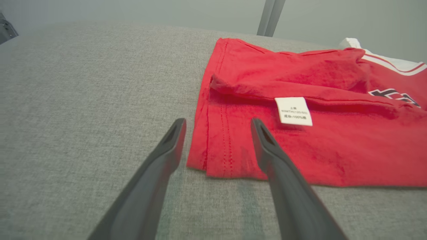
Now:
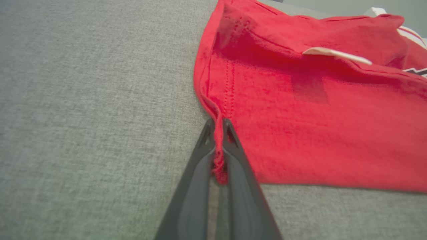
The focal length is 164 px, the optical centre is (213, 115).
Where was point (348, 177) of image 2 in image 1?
[315, 178]
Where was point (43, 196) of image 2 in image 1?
[99, 193]
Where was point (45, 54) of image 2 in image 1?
[90, 94]
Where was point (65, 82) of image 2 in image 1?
[107, 114]
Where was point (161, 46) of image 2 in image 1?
[174, 85]
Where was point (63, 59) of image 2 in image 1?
[103, 97]
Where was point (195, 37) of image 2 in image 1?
[198, 76]
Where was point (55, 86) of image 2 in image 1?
[100, 118]
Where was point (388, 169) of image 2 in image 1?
[349, 172]
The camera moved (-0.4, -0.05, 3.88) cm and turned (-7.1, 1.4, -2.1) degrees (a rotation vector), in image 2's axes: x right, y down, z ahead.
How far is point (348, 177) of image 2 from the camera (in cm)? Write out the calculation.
In image 1: (315, 178)
Lens distortion: small
With the camera's turn undone = (315, 178) rotated by (7.1, -1.4, 2.1) degrees = (304, 158)
Parallax in x = 304 - 348 = -44 px
Pixels from centre = 304 - 213 = 91 px
Depth = (focal length × move right - pixels from centre × move ahead) / parallax = (164 × (-0.4) - 91 × 3.88) / (-44) = (-65.6 - 353.08) / (-44) = -418.68 / (-44) = 9.5 cm
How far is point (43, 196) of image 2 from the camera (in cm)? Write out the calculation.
In image 1: (99, 193)
Lens distortion: too large to triangulate
Depth ≈ 6.5 cm
